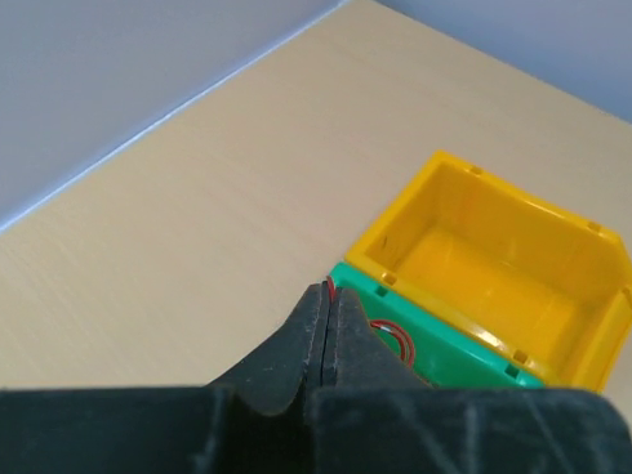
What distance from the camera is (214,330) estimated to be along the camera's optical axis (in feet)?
1.281

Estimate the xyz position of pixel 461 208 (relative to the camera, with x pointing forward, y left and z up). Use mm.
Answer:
(385, -113, 23)

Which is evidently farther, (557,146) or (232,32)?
(232,32)

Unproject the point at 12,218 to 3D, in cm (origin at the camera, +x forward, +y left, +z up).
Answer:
(46.9, 27.1, 1.7)

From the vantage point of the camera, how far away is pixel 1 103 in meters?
0.412

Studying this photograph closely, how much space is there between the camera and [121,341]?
392 mm

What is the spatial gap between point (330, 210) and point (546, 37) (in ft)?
1.022

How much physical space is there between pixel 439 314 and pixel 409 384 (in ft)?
0.750

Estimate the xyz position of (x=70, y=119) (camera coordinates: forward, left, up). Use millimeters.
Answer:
(460, 216, 104)

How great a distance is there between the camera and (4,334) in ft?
1.328

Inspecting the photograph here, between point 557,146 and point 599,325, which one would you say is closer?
point 599,325

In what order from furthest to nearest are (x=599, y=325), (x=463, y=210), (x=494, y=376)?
(x=463, y=210), (x=599, y=325), (x=494, y=376)

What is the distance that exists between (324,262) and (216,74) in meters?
0.262

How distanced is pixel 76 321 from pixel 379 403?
42.3 cm

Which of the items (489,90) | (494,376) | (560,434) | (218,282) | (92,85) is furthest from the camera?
(489,90)

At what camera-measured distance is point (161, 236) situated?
445 mm

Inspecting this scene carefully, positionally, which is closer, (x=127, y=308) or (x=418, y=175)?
(x=418, y=175)

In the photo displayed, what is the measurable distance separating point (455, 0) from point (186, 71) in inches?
12.54

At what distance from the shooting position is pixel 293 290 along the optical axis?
1.325 feet

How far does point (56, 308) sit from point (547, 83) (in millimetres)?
540

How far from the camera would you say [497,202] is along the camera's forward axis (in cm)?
35.9

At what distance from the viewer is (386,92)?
525 millimetres

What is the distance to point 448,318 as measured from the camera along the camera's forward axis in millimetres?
293
